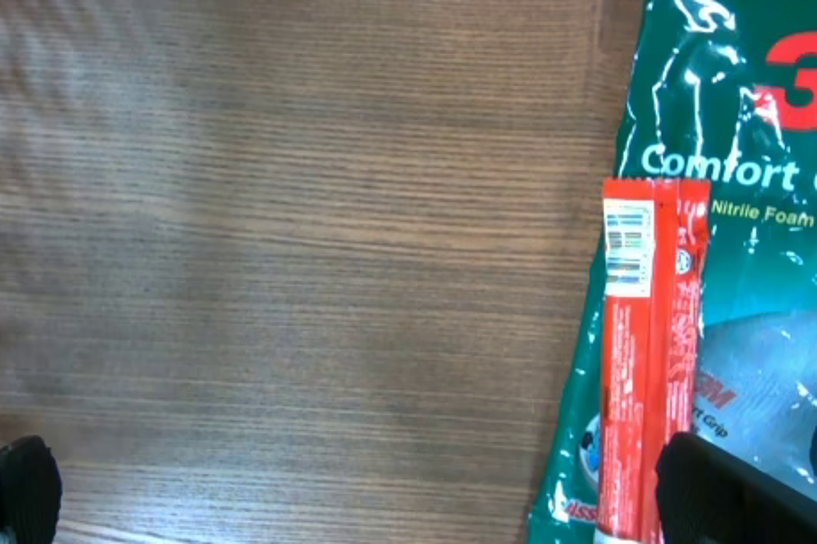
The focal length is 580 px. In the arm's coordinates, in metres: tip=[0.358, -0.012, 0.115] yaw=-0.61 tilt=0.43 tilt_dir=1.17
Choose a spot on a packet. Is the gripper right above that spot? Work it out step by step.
Packet: pixel (780, 93)
Spot straight below the gripper: (390, 341)
Gap right in the image ≈ 0.122 m
Gap up in the image ≈ 0.085 m
Image right, in the arm's axes = (cos(yaw), sin(yaw)) = (cos(-0.61), sin(-0.61)) = (0.820, -0.573)
Image up, in the arm's axes = (-sin(yaw), cos(yaw)) = (0.573, 0.820)
Move = gap right × image right + gap up × image up = 0.122 × (0.820, -0.573) + 0.085 × (0.573, 0.820) = (0.149, 0.000) m
Target = tip + move = (0.358, -0.012) + (0.149, 0.000) = (0.507, -0.012) m
Distance to move = √(0.149² + 0.000²) = 0.149 m
Lined up (within 0.02 m)? 0.149 ≥ 0.02, so no
